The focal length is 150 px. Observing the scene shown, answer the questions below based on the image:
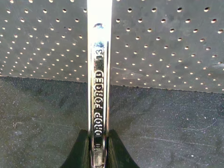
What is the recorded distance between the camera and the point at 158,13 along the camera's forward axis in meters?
0.174

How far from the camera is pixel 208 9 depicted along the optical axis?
16.8cm

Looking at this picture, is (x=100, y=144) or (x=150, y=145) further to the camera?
(x=150, y=145)

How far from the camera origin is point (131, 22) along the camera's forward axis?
0.187 metres

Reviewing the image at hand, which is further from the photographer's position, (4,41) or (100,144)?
(4,41)

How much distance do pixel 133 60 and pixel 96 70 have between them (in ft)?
0.564

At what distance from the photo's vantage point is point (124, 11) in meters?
0.175

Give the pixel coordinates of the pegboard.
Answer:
[181, 42]

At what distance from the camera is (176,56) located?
0.226 meters

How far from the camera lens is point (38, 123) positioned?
27.1 cm

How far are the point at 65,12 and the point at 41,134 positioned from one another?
8.28 inches

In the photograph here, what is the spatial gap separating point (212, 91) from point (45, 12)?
0.301m

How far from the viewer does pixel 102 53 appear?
7.6 cm

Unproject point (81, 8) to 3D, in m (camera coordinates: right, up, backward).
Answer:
(-0.036, 0.089, -0.175)

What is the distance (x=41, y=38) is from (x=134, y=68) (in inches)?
6.08

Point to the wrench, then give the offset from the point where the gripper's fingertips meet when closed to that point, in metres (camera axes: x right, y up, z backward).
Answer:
(98, 70), offset (0.004, 0.043, 0.019)

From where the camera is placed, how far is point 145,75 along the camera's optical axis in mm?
271

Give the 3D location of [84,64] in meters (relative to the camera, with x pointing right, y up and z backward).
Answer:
(-0.049, 0.035, -0.261)
